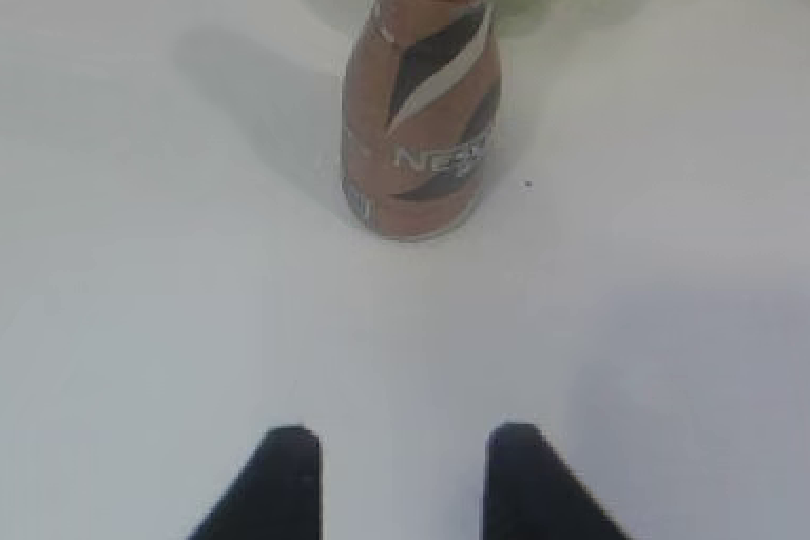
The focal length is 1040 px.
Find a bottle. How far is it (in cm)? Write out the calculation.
Position in the image: (420, 76)
Endpoints: (356, 40), (493, 45)
Size in pixels = √((493 - 356)² + (45 - 40)²) = 137 px
Actual size ≈ 4.7 cm
Depth = focal length · actual size / size in pixels = 1040 · 4.7 / 137 = 35.7 cm
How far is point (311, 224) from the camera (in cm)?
42.7
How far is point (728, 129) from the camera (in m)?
0.47
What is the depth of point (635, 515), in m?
0.37
